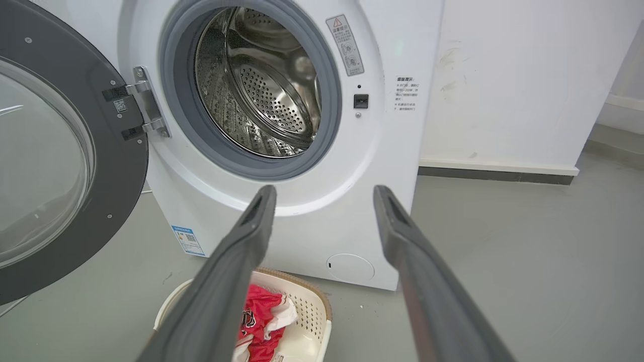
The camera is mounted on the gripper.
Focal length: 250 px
camera range to the surface at (170, 55) = 42.9 cm
the surface at (255, 102) z distance from camera = 83.1 cm
distance between the surface at (170, 55) and the surface at (181, 127) = 13.7 cm
distance camera to the surface at (143, 274) = 73.0 cm
distance from camera to the surface at (181, 127) = 50.7 cm
the surface at (118, 256) distance from lens = 80.0 cm
the surface at (145, 32) depth (from camera) = 41.7 cm
